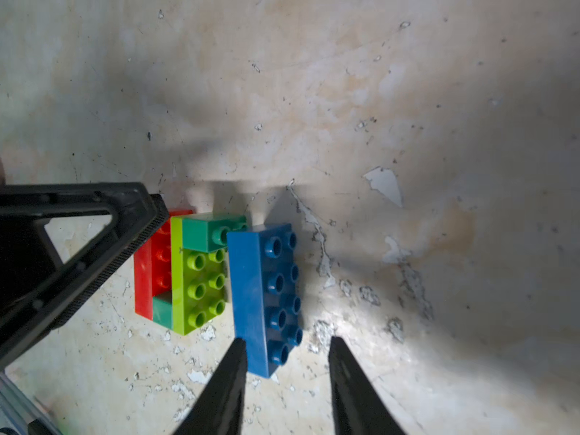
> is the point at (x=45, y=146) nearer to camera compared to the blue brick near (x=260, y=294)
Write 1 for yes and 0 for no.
0
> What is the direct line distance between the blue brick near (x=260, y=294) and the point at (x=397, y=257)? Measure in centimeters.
6.2 cm.
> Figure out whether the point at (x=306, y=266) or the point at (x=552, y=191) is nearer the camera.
The point at (x=552, y=191).
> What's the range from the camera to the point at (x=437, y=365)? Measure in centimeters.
10.8 cm.
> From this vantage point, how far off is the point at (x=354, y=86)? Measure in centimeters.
11.2 cm.
